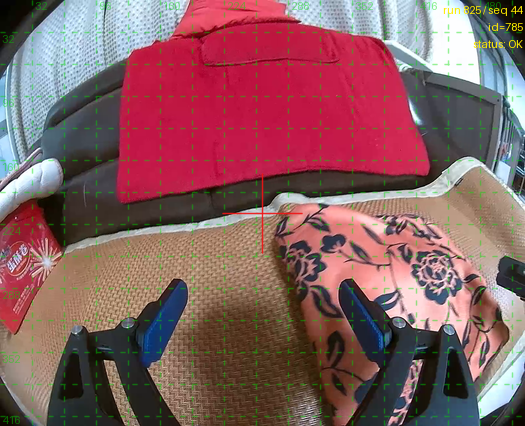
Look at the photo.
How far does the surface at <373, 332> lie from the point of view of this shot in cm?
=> 6.7cm.
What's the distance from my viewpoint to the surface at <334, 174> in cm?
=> 42.6cm.
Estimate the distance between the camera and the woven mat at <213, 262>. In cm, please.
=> 29.3cm.
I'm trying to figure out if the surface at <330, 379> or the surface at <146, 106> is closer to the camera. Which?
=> The surface at <330, 379>.
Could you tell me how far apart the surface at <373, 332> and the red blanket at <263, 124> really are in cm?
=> 43.0cm.
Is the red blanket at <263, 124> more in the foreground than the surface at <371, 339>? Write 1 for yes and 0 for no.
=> 0
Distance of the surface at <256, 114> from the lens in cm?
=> 39.9cm.
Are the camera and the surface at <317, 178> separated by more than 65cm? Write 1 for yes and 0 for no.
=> 0
